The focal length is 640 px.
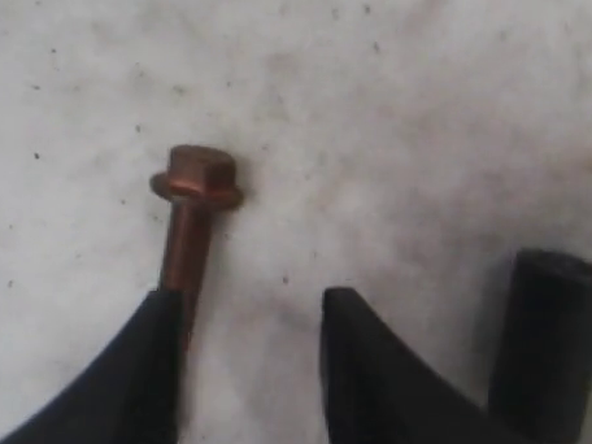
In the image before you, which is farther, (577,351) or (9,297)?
(9,297)

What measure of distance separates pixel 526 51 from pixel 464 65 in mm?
12

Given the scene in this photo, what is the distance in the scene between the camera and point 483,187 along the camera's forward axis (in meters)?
0.136

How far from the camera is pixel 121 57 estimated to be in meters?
0.137

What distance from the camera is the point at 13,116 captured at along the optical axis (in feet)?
0.467

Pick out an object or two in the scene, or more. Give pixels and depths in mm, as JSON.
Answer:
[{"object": "short black sleeve", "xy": [551, 344], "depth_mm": 127}]

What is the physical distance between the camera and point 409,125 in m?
0.135

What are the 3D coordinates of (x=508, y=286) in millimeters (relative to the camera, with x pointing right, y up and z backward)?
(45, -13, -141)

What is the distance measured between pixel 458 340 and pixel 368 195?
37 mm

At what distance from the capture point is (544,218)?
0.137 metres

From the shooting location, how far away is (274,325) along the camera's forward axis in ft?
0.486

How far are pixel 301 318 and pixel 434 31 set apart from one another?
0.226ft

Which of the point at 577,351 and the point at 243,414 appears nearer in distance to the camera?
the point at 577,351

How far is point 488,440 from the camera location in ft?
0.245

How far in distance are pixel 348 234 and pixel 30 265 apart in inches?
2.99

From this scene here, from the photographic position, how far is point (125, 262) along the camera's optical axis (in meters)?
0.148

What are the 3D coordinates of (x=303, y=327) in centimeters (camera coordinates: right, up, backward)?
(0.1, -2.4, -14.8)

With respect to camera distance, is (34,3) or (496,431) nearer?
(496,431)
